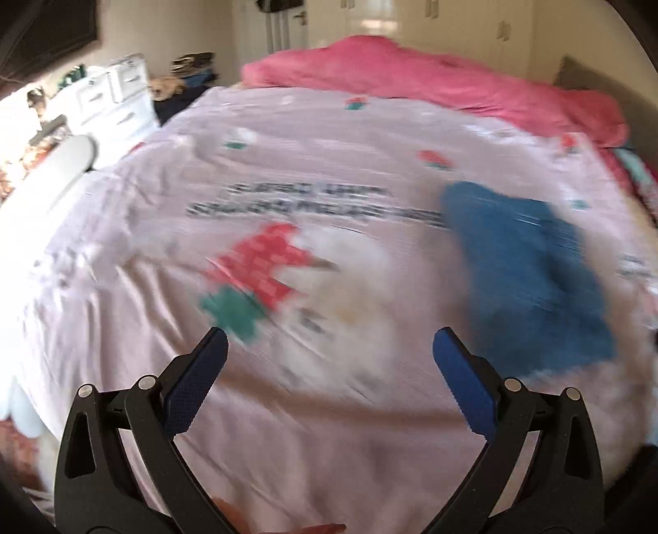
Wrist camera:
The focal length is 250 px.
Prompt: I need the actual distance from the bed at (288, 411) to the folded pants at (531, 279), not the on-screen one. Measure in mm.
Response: 183 mm

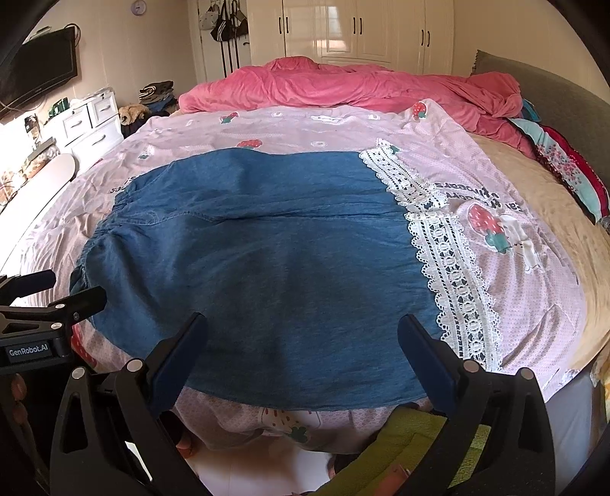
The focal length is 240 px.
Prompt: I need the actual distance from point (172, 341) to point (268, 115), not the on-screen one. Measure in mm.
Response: 679 mm

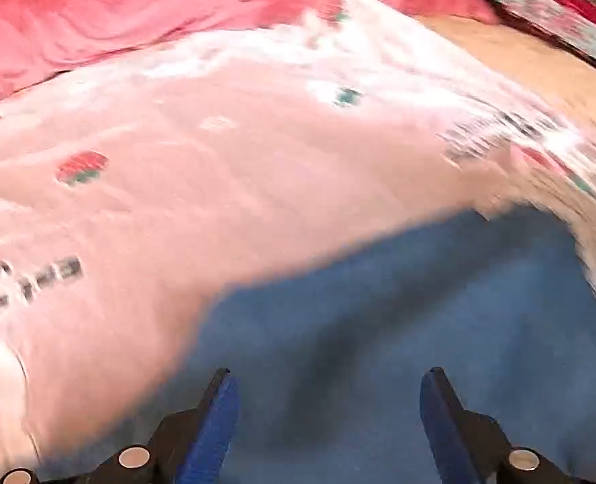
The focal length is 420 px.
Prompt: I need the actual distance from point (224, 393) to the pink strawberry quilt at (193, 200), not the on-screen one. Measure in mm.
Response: 248 mm

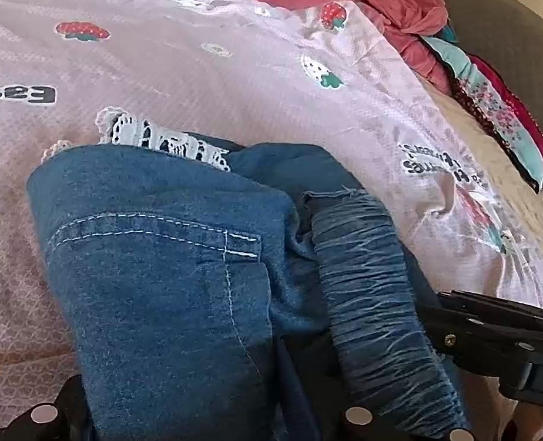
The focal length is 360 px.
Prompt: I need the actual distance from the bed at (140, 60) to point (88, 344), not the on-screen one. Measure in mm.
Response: 284 mm

